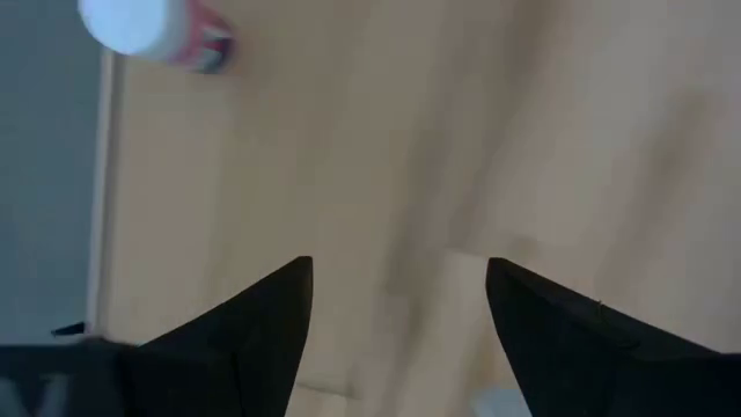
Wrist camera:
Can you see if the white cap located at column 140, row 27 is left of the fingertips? yep
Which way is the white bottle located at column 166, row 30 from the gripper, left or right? left
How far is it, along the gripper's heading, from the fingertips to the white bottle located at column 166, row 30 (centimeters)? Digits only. 8.7
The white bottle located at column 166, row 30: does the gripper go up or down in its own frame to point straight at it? up
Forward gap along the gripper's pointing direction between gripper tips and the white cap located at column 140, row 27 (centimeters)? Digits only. 7.9
